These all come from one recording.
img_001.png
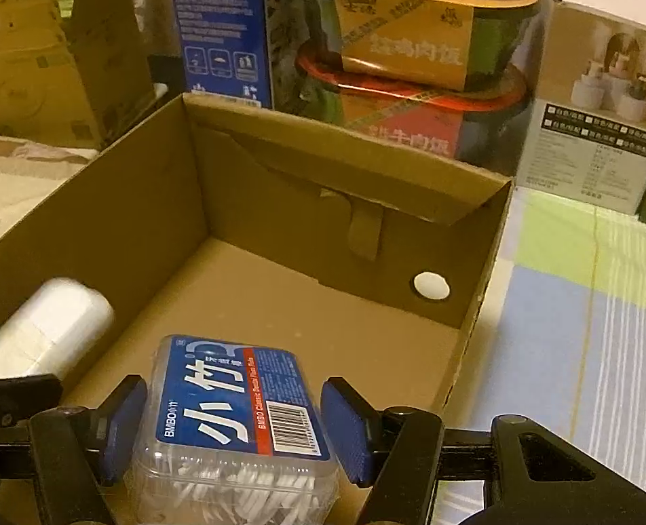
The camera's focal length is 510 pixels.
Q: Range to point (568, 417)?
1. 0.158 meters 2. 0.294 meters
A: 2
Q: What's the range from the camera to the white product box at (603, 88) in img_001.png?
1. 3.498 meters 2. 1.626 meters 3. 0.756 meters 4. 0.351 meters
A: 4
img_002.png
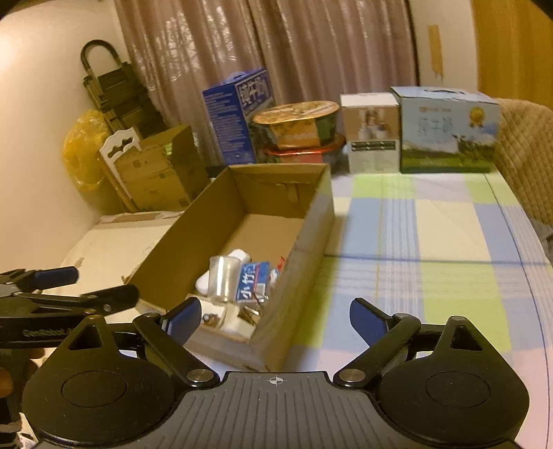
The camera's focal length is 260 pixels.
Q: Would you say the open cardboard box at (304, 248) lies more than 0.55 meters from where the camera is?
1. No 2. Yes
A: 1
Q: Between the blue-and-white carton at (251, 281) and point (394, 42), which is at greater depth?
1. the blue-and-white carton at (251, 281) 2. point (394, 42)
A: 2
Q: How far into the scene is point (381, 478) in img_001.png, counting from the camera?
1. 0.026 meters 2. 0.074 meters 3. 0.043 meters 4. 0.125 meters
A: 2
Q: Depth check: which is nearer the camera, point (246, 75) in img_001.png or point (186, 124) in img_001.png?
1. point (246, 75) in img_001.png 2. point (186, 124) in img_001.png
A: 2
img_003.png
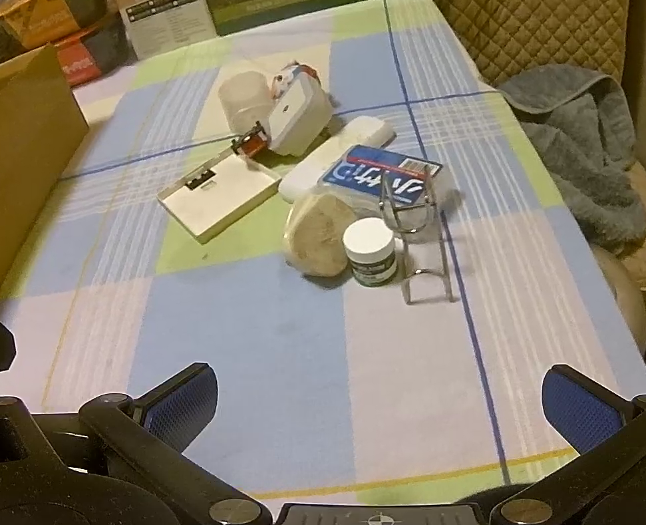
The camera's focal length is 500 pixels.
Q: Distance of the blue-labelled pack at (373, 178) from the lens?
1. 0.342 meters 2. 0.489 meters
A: 1
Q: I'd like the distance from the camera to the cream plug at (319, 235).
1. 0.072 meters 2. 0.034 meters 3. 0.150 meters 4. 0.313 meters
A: 4
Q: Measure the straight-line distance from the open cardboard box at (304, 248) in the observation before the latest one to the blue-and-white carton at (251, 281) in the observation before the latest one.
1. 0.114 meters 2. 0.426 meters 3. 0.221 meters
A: 1
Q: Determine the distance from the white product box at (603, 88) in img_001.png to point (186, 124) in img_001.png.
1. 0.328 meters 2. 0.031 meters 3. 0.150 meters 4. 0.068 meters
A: 1
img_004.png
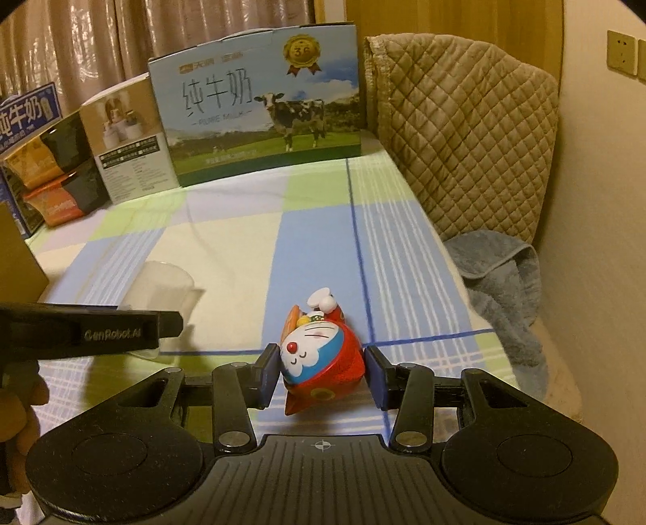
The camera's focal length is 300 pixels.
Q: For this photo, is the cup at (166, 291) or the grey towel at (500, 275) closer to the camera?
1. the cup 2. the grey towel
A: 1
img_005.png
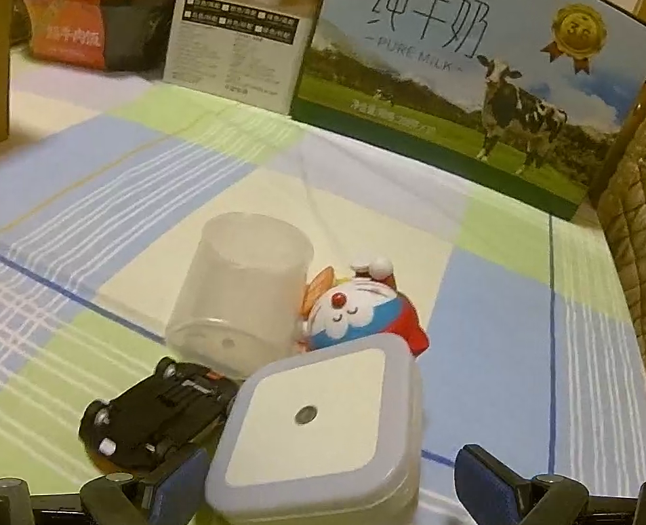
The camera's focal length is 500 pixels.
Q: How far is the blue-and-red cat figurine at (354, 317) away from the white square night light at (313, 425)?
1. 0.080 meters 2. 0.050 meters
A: 2
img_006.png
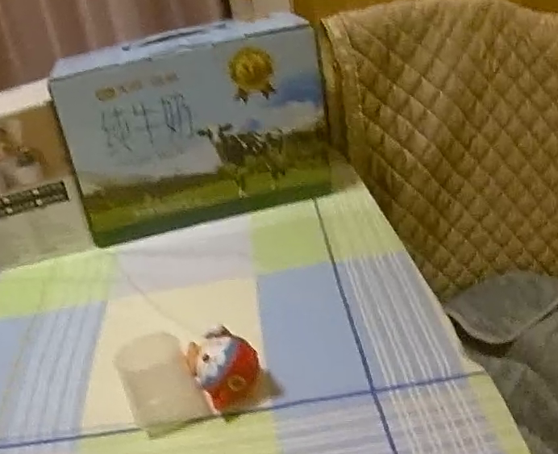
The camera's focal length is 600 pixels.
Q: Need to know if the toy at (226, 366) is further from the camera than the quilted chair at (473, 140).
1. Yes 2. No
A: 2
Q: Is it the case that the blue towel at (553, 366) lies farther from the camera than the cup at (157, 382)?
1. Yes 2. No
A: 1
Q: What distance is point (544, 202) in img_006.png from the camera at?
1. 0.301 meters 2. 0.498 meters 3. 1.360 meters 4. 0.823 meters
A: 4
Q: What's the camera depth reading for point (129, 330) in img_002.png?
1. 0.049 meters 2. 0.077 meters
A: 2
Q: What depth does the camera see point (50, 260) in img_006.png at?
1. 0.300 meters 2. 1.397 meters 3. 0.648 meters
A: 3
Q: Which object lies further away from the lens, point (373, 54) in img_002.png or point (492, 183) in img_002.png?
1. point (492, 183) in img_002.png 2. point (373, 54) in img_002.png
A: 2
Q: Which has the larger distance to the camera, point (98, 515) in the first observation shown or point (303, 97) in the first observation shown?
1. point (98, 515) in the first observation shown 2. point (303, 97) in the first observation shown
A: 2
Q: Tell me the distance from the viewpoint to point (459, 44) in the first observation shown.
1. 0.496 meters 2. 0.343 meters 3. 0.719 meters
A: 2
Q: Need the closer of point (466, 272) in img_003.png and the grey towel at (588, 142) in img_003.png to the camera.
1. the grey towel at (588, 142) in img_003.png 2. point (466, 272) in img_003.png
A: 2
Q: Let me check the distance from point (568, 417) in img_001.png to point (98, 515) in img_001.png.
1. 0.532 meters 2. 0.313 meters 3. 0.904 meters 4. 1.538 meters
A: 2
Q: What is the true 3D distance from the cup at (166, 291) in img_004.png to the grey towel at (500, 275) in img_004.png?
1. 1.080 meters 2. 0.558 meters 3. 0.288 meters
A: 2
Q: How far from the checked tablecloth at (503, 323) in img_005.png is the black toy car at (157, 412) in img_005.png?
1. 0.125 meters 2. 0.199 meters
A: 2
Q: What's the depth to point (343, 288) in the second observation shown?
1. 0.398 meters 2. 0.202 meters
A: 1
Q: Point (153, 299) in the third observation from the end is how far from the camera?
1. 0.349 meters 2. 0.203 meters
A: 2
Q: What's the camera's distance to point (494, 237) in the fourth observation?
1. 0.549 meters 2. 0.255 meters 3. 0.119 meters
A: 1
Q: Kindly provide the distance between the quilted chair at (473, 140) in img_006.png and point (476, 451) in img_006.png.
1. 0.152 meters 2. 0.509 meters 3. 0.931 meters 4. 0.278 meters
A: 2
